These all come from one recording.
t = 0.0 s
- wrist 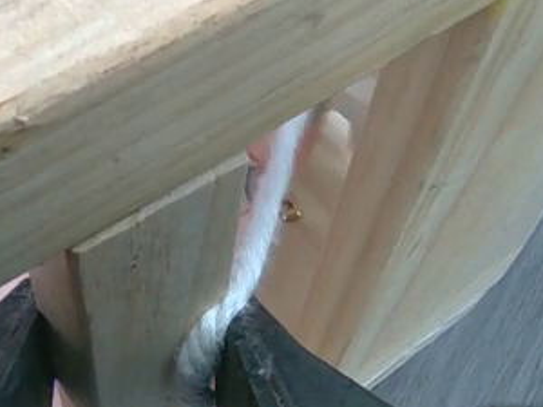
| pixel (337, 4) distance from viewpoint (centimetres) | 9.4 |
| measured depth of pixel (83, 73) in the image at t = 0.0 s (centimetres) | 7.5 |
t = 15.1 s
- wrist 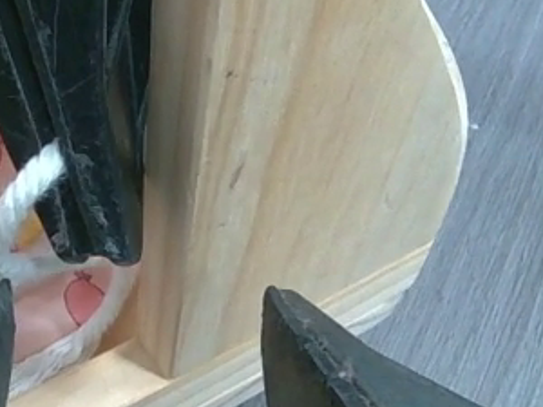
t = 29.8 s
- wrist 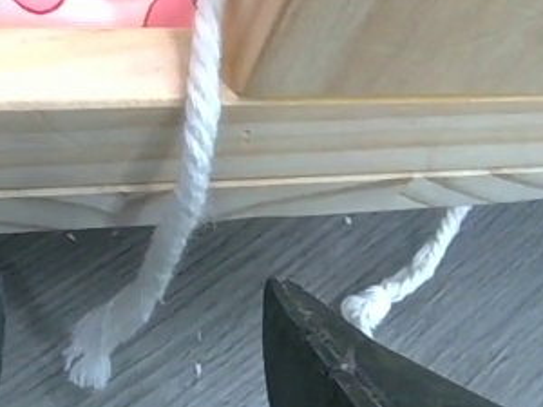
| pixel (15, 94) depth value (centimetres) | 11.1 |
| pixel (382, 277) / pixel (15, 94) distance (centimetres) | 18.0 |
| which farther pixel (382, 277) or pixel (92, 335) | pixel (382, 277) |
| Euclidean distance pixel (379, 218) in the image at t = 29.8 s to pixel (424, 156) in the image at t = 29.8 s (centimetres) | 12.7 |
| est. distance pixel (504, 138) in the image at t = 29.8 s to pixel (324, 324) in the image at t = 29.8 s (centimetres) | 5.6 |
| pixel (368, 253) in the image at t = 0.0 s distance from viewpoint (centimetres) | 18.3 |
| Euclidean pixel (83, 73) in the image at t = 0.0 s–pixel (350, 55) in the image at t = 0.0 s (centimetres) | 4.1 |
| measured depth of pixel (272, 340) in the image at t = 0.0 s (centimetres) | 11.3 |
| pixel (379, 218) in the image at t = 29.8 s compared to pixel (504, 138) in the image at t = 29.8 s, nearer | pixel (504, 138) in the image at t = 29.8 s |
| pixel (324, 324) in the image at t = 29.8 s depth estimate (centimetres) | 12.2 |
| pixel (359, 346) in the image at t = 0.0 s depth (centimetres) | 21.9 |
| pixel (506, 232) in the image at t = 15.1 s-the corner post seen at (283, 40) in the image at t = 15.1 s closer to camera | corner post seen at (283, 40) in the image at t = 15.1 s |
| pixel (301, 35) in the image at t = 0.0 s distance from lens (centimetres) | 9.3 |
